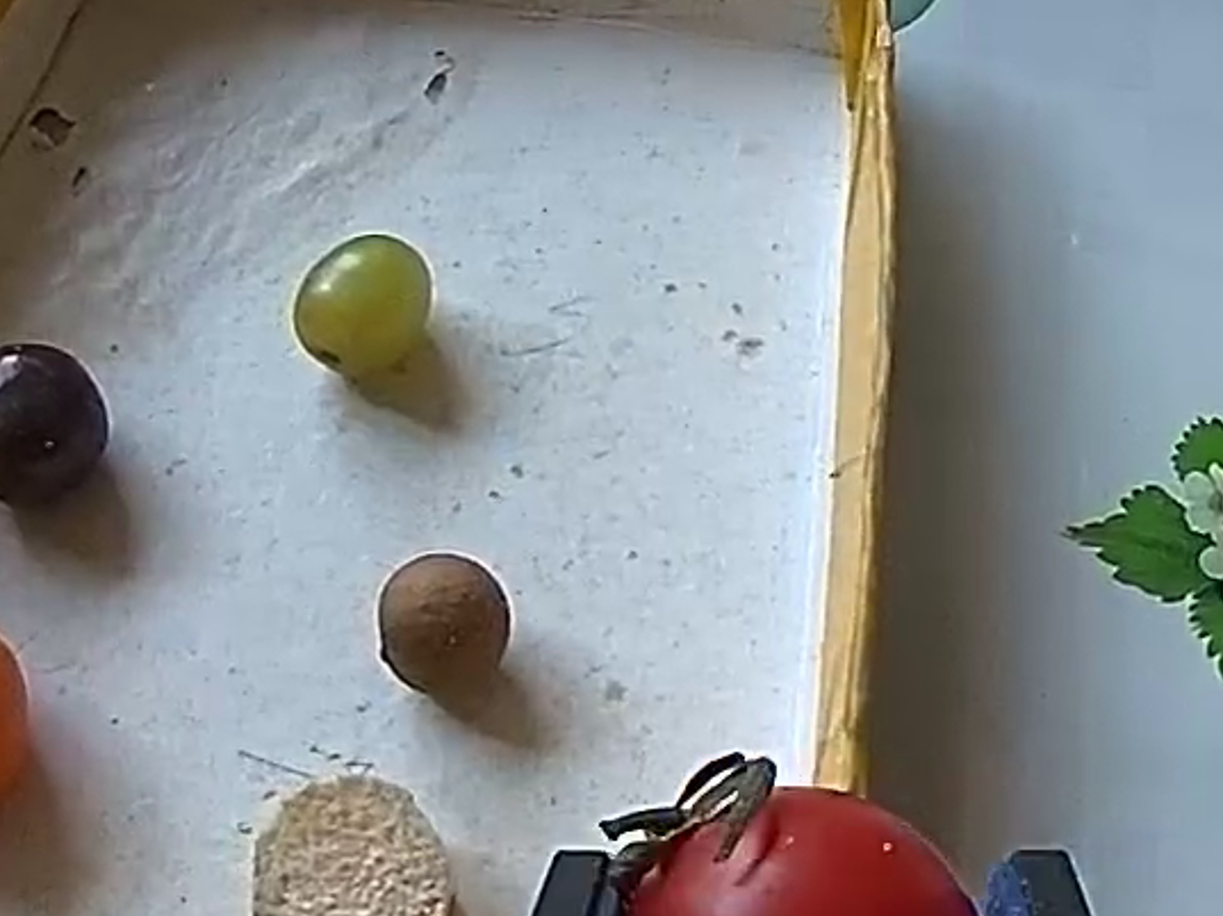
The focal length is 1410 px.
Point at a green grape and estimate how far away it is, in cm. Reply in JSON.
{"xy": [363, 304], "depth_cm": 23.4}
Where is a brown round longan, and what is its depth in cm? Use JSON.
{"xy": [442, 625], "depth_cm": 20.7}
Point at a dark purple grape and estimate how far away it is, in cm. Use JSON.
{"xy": [35, 422], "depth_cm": 21.0}
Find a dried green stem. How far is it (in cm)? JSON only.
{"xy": [725, 791], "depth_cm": 11.8}
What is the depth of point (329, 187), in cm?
26.6
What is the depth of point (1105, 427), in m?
0.27
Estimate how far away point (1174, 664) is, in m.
0.25
